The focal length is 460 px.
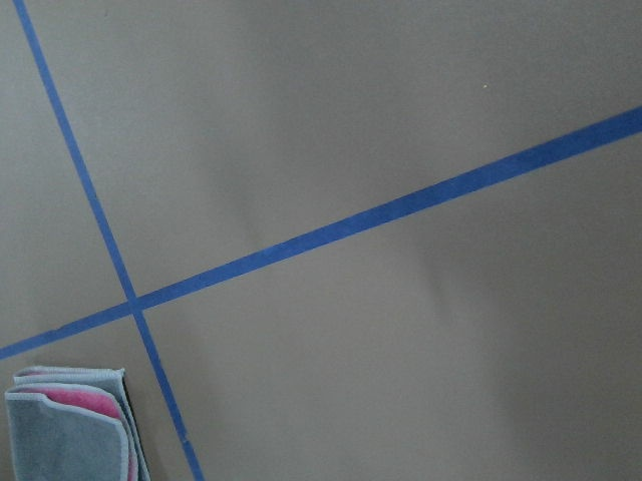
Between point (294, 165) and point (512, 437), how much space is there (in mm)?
187

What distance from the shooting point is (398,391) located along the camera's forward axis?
0.262 m

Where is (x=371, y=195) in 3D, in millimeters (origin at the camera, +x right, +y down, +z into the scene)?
(27, -23, 250)

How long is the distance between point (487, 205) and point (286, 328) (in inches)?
5.46

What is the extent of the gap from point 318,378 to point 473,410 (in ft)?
0.298

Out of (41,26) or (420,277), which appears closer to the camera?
(420,277)

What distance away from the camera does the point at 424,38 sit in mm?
225

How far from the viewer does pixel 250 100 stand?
10.65 inches

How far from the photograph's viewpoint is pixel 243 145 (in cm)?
27.8

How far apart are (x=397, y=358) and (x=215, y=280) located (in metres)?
0.127

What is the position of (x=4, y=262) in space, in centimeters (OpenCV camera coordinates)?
(-27.2, 2.0, 39.5)

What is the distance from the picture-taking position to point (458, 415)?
9.83 inches

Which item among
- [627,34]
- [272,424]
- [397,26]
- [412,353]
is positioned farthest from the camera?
[272,424]

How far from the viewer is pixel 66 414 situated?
370 millimetres

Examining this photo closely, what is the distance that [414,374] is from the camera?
0.256 meters

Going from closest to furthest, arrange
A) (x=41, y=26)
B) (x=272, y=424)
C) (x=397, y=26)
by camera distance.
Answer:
(x=397, y=26) → (x=272, y=424) → (x=41, y=26)

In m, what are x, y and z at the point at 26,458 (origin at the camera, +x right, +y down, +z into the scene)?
(-0.255, 0.190, 0.398)

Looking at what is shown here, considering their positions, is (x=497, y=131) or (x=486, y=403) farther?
(x=486, y=403)

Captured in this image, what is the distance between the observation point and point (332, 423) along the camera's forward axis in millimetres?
284

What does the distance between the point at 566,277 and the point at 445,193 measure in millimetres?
68

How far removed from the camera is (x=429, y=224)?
0.784 feet

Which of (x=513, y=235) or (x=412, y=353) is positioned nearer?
(x=513, y=235)

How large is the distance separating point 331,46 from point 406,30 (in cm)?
4.1
